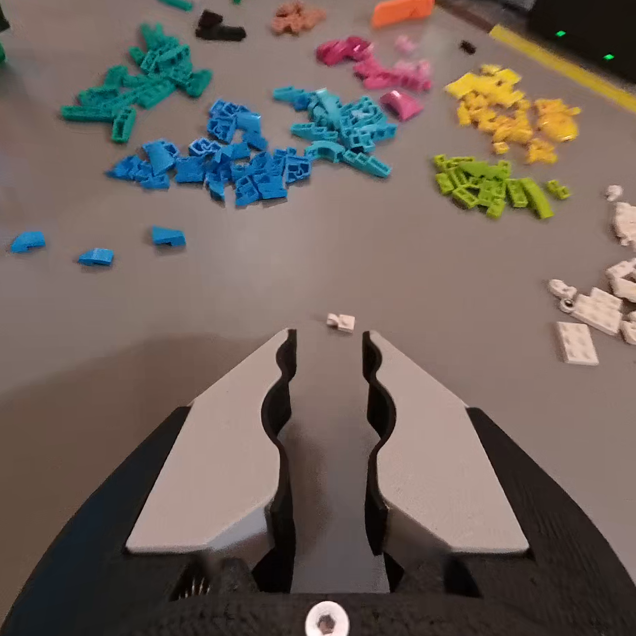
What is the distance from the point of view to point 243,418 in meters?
0.089

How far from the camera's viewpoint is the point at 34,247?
0.208m

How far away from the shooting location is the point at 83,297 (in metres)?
0.193

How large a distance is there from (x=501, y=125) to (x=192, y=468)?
332 millimetres

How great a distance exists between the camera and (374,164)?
0.259 metres

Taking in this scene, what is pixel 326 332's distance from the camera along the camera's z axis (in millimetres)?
191

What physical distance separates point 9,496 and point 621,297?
317 mm

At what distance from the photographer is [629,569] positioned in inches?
5.27

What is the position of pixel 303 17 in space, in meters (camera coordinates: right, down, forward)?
(-0.012, -0.263, 0.376)

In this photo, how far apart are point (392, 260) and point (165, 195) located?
140mm

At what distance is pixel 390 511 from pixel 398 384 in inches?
1.61

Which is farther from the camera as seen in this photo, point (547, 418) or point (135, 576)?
point (547, 418)

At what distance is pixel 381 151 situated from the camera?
28.0 cm

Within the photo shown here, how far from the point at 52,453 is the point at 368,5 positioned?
1.544ft

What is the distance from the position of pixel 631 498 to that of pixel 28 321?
0.288 m

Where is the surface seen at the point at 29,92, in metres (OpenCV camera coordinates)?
(-0.195, -0.149, 0.285)

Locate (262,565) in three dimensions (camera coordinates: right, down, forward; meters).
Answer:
(-0.020, 0.093, 0.129)

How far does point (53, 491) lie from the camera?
0.140 meters

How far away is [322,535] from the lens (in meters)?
0.136
